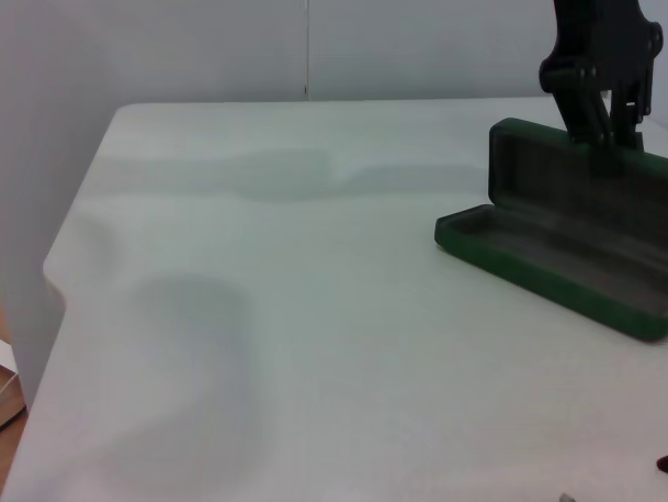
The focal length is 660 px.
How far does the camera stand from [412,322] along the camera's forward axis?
1.270 ft

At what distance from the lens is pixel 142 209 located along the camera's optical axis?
494 mm

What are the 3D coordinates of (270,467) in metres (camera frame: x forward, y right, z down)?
(0.286, -0.027, 0.093)

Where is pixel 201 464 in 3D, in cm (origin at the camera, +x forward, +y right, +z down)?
(28.5, -5.7, 9.1)

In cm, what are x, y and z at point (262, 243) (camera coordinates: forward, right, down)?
(45.8, -4.9, -0.5)

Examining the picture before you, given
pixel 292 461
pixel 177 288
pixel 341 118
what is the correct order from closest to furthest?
1. pixel 292 461
2. pixel 177 288
3. pixel 341 118

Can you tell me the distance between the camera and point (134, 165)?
0.565 meters

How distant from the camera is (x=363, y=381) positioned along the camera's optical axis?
340mm

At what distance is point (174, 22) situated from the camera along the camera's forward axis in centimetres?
72.8

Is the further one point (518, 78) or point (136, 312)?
point (518, 78)

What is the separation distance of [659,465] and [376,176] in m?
0.335

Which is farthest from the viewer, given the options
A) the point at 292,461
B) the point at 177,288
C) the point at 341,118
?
the point at 341,118

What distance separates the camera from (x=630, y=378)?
36.2 cm

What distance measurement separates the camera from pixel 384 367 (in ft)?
1.150

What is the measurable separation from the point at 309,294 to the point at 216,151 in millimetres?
250

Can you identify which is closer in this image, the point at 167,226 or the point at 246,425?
the point at 246,425

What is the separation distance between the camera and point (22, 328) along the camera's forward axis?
0.868m

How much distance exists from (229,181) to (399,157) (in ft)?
0.546

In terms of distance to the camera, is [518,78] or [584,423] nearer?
[584,423]

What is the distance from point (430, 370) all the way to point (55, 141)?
0.596 m

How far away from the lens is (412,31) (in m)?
0.796

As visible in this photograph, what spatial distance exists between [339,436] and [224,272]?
15.5cm

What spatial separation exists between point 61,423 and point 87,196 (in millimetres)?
248
